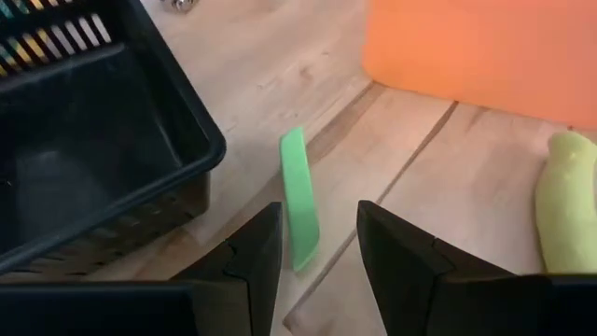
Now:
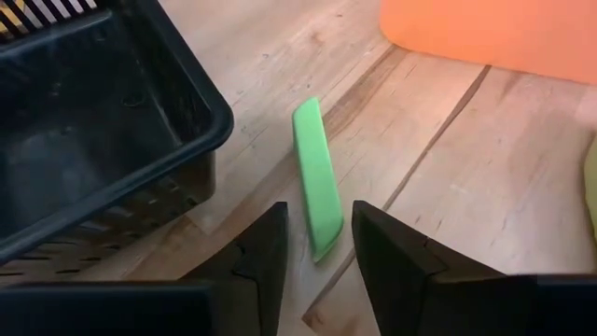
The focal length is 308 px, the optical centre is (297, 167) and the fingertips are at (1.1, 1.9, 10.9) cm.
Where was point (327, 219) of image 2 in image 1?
[306, 234]
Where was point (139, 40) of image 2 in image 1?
[148, 72]
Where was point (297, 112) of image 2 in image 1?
[283, 139]
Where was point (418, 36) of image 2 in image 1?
[396, 74]
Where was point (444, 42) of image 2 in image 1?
[418, 79]
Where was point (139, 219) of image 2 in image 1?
[143, 228]
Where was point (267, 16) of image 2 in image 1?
[262, 52]
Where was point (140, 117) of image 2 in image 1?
[146, 140]
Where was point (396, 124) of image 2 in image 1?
[373, 151]
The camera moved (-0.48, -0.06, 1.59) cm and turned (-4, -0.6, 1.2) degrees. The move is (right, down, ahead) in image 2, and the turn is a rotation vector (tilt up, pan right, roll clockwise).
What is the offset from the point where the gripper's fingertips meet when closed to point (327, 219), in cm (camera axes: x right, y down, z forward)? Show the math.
Same point in image 1: (306, 234)
Lens distortion: small
Without the rotation = (306, 234) rotated by (4, 0.6, -1.2) degrees = (310, 212)
Shift in x = 310 − 327 = -17 px
Pixels from centre = 310 − 297 = 13 px
Depth = (focal length × move right − pixels from centre × move ahead) ÷ shift = (308 × (-0.48) − 13 × 1.59) ÷ (-17) = (-147.84 − 20.67) ÷ (-17) = -168.51 ÷ (-17) = 9.9 cm
Right of the camera = (x − centre x) × depth ÷ focal length = (327 − 297) × 9.9 ÷ 308 = 1.0 cm
Down from the camera = (y − centre y) × depth ÷ focal length = (219 − 167) × 9.9 ÷ 308 = 1.7 cm
From the fingertips = (right, down, depth) − fingertips = (1.0, 1.7, 9.9) − (1.1, 1.9, 10.9) = (-0.1, -0.2, -1.0) cm
Is that point where the fingertips would close? yes
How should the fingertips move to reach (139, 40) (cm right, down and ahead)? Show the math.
Same point in image 1: (148, 72)
Lens distortion: small
Without the rotation = (148, 72) rotated by (4, 0.6, -1.2) degrees = (146, 52)
Shift in y = 52 − 40 = 12 px
Pixels from centre = 52 − 167 = -115 px
Depth = (focal length × move down − pixels from centre × move ahead) ÷ shift = (308 × (-0.06) − (-115) × 1.59) ÷ 12 = (-18.48 − (-182.85)) ÷ 12 = 164.37 ÷ 12 = 13.7 cm
Right of the camera = (x − centre x) × depth ÷ focal length = (139 − 297) × 13.7 ÷ 308 = -7.0 cm
Down from the camera = (y − centre y) × depth ÷ focal length = (40 − 167) × 13.7 ÷ 308 = -5.6 cm
From the fingertips = (right, down, depth) − fingertips = (-7.0, -5.6, 13.7) − (1.1, 1.9, 10.9) = (-8.1, -7.5, 2.8) cm
Is that point where the fingertips would close? no
